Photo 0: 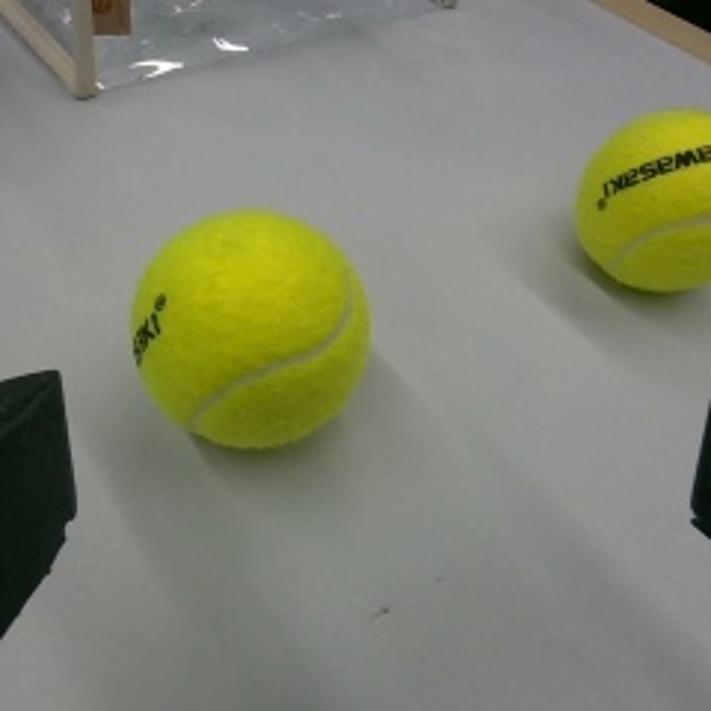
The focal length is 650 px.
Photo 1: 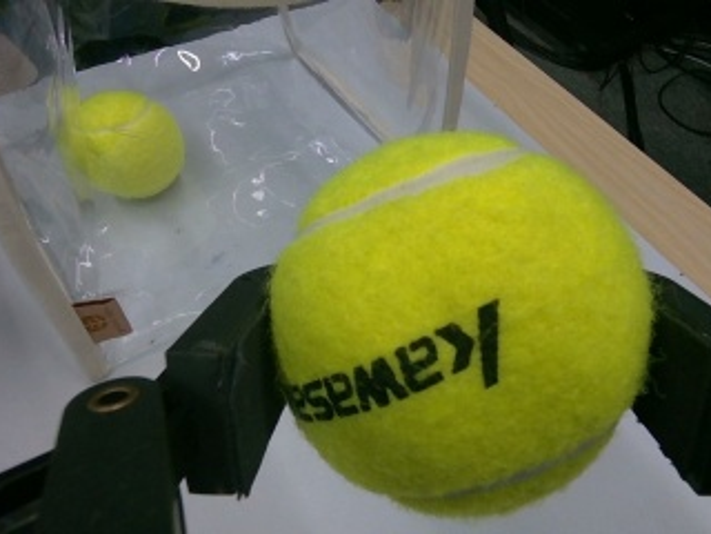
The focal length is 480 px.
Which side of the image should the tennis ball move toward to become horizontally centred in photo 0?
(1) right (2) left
(1)
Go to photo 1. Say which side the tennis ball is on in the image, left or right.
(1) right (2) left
(1)
